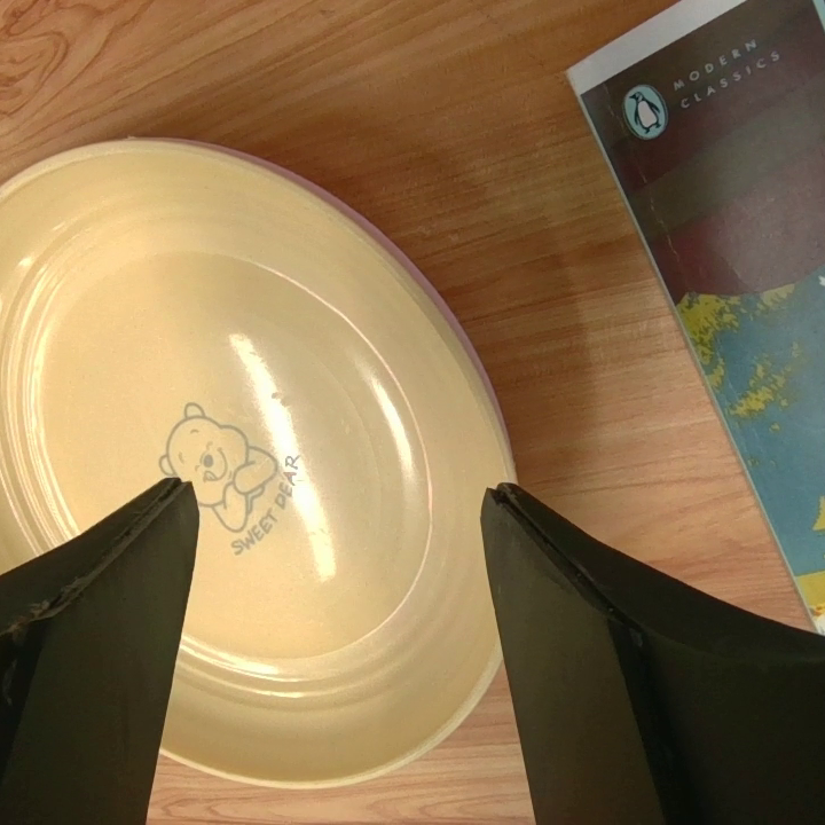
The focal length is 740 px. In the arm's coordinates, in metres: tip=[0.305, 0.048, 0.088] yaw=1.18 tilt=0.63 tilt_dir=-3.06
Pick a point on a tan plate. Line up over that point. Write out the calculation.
Tan plate: at (186, 328)
Going straight down, the gripper lands at: (405, 406)
Error right in the picture ≈ -0.068 m
Error up in the picture ≈ 0.018 m
Picture right, in the arm's axes = (cos(yaw), sin(yaw)) = (cos(1.18), sin(1.18)) = (0.381, 0.925)
Picture up, in the arm's axes = (-sin(yaw), cos(yaw)) = (-0.925, 0.381)
Move = error right * picture right + error up * picture up = -0.068 * (0.381, 0.925) + 0.018 * (-0.925, 0.381) = (-0.043, -0.056) m
New position = tip + move = (0.305, 0.048) + (-0.043, -0.056) = (0.262, -0.008) m
Length of the move = sqrt((-0.043)^2 + (-0.056)^2) = 0.071 m
Lined up to begin with (within 0.02 m)? 0.071 >= 0.02, so no
